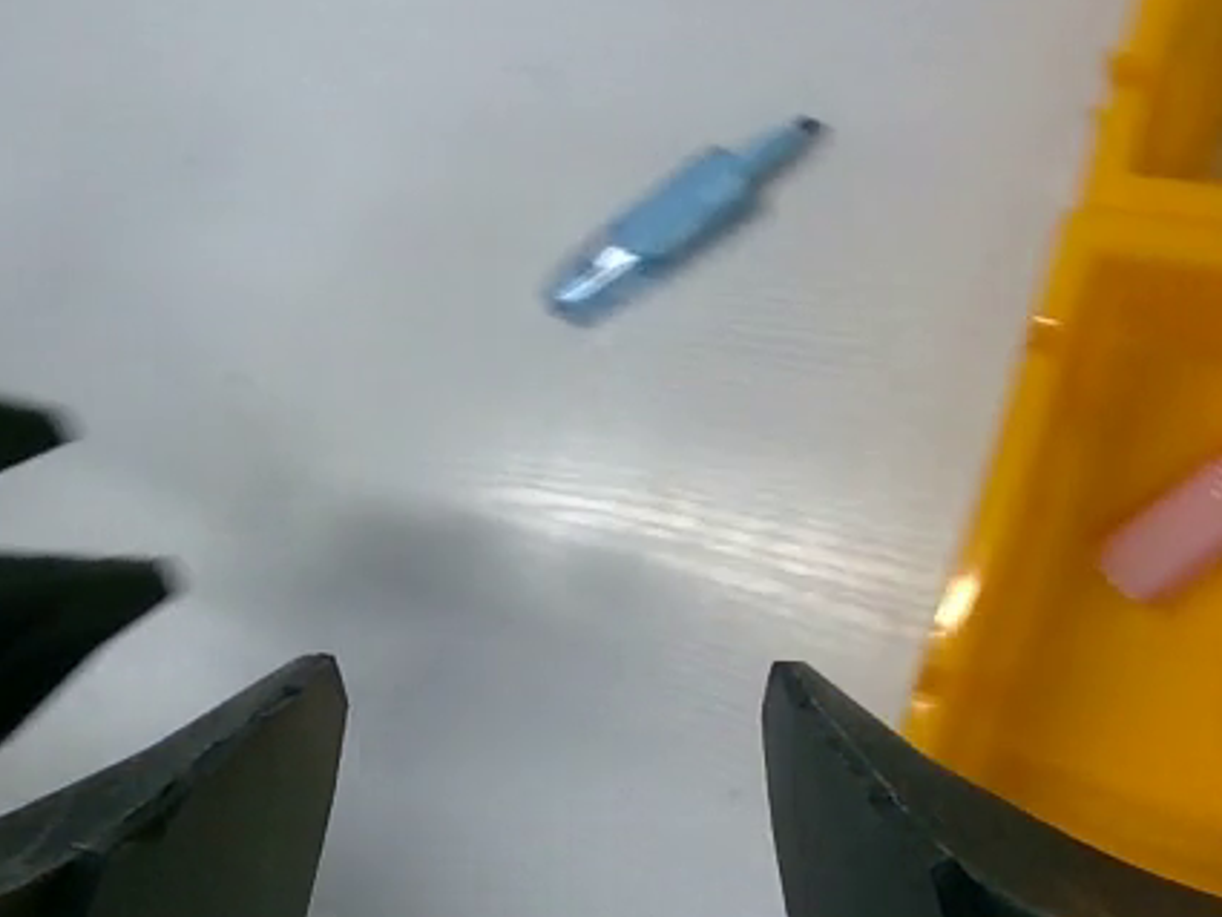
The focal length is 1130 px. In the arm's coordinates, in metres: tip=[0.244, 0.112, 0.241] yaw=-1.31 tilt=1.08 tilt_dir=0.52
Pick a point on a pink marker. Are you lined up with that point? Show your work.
Pink marker: at (1163, 547)
Going straight down, the gripper lands at: (905, 699)
Error right in the image ≈ 0.075 m
Error up in the image ≈ 0.042 m
Image right, in the arm's axes = (cos(yaw), sin(yaw)) = (cos(-1.31), sin(-1.31)) = (0.258, -0.966)
Image up, in the arm's axes = (-sin(yaw), cos(yaw)) = (0.966, 0.258)
Move = error right · image right + error up · image up = 0.075 · (0.258, -0.966) + 0.042 · (0.966, 0.258) = (0.060, -0.062) m
Target = tip + move = (0.244, 0.112) + (0.060, -0.062) = (0.304, 0.050) m
Length of the move = √(0.060² + (-0.062)²) = 0.086 m
Lined up (within 0.02 m)? 0.086 ≥ 0.02, so no
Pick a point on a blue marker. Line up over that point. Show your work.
Blue marker: at (703, 199)
Going straight down, the gripper lands at: (905, 699)
Error right in the image ≈ -0.060 m
Error up in the image ≈ 0.173 m
Image right, in the arm's axes = (cos(yaw), sin(yaw)) = (cos(-1.31), sin(-1.31)) = (0.258, -0.966)
Image up, in the arm's axes = (-sin(yaw), cos(yaw)) = (0.966, 0.258)
Move = error right · image right + error up · image up = -0.060 · (0.258, -0.966) + 0.173 · (0.966, 0.258) = (0.152, 0.103) m
Target = tip + move = (0.244, 0.112) + (0.152, 0.103) = (0.396, 0.215) m
Length of the move = √(0.152² + 0.103²) = 0.184 m
Already lined up (within 0.02 m)? 0.184 ≥ 0.02, so no
